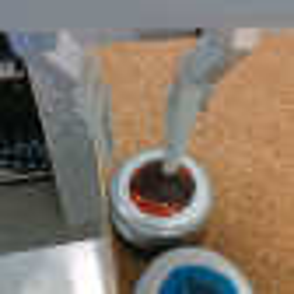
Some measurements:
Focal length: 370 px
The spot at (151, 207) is 0.040 m above the work surface.
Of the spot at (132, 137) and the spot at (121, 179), the spot at (132, 137) is lower.
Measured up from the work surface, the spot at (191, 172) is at 0.042 m.
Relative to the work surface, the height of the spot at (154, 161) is 0.043 m.
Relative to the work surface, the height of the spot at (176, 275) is 0.043 m.
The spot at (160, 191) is 0.043 m above the work surface.
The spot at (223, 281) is 0.045 m above the work surface.
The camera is 0.231 m above the work surface.
